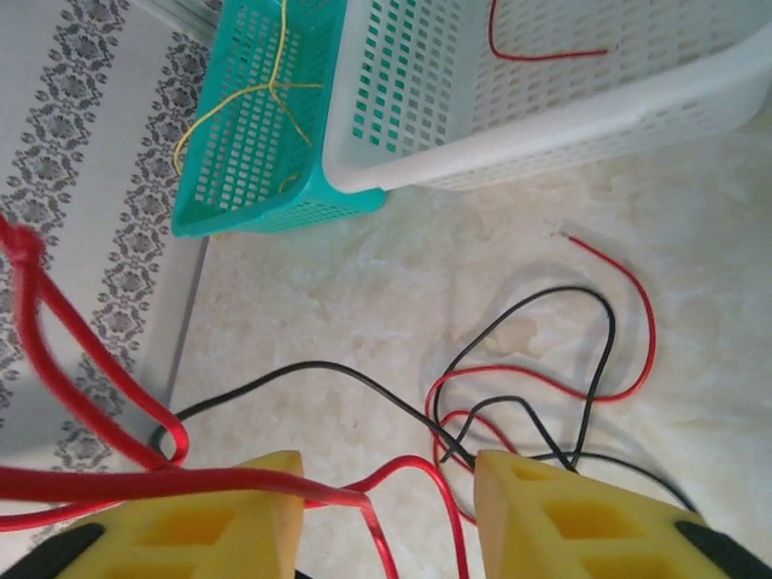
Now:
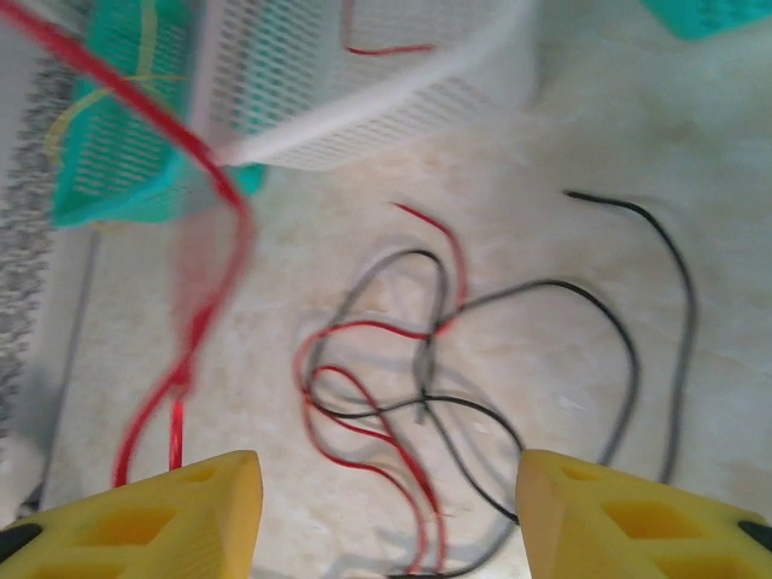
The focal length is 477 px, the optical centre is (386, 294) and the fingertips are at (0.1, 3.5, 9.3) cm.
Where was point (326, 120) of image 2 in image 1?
[509, 143]
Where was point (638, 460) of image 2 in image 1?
out of view
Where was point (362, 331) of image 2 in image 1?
[508, 376]
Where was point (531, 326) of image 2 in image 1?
[753, 402]
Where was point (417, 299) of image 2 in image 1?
[580, 348]
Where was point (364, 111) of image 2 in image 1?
[566, 136]
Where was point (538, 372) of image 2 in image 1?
[762, 461]
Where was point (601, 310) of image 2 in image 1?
out of view
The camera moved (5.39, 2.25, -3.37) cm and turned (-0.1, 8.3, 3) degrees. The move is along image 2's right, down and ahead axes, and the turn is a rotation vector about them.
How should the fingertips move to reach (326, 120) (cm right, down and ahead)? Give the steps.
Match in image 1: (509, 143)
Lens distortion: small
Corrected for the turn = (509, 143) rotated by (0.1, -8.3, -3) degrees = (430, 142)
Disparity in x = 430 − 326 = 104 px
Pixels from centre = 430 − 386 = 44 px
Depth = (focal length × move right − pixels from centre × move ahead) / disparity = (477 × 5.39 − 44 × (-3.37)) / 104 = (2571.03 − (-148.28)) / 104 = 2719.31 / 104 = 26.1 cm
Right of the camera = (x − centre x) × depth / focal length = (326 − 386) × 26.1 / 477 = -3.3 cm
Down from the camera = (y − centre y) × depth / focal length = (120 − 294) × 26.1 / 477 = -9.5 cm
Offset = (right, down, depth) − fingertips = (-3.3, -9.5, 26.1) − (0.1, 3.5, 9.3) = (-3.4, -13.0, 16.8) cm
Between the fingers? no
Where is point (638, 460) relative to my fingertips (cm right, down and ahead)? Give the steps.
Match in image 1: out of view, so can't triangulate
Estimated depth ≈ 22.6 cm
Right of the camera ≈ 12.1 cm
Down from the camera ≈ 8.0 cm
Offset = (right, down, depth) − fingertips = (12.1, 8.0, 22.6) − (0.1, 3.5, 9.3) = (12.0, 4.5, 13.3) cm
Between the fingers? no
